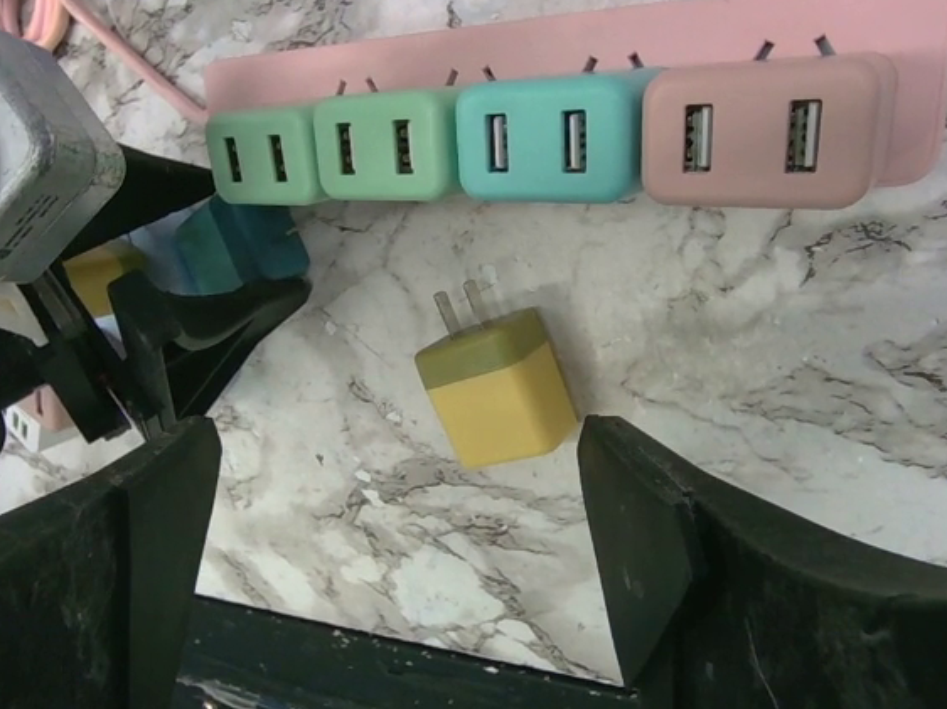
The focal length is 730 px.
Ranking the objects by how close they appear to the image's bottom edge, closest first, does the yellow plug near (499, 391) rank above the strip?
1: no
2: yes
2

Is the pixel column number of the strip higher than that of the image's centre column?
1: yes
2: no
1

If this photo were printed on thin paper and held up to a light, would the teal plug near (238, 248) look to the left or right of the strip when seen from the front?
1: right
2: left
2

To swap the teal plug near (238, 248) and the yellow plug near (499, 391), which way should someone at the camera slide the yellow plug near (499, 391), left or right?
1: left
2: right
1

